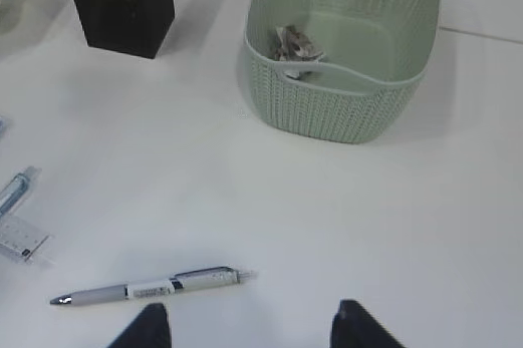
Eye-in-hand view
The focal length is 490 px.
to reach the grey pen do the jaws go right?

No.

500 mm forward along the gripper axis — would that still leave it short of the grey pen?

No.

